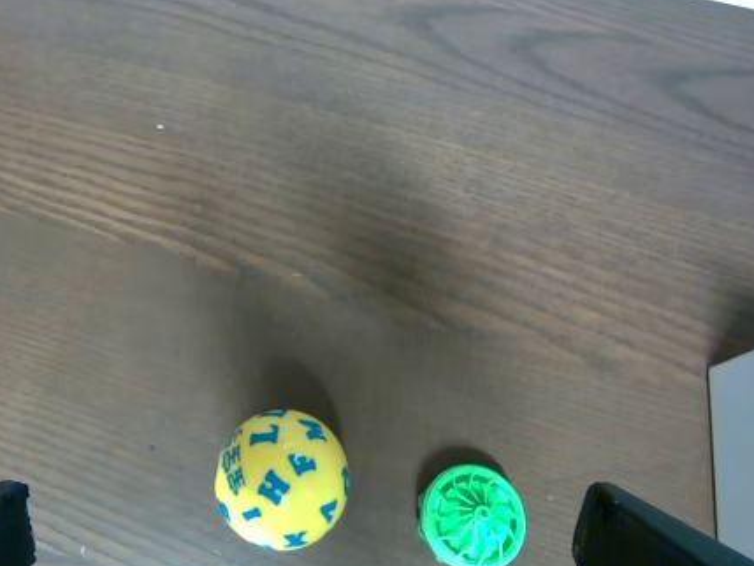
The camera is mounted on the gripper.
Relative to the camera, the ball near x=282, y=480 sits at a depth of 25 centimeters.
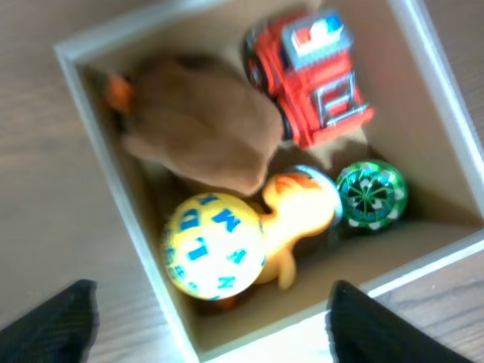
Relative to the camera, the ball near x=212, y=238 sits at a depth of 18 centimeters.
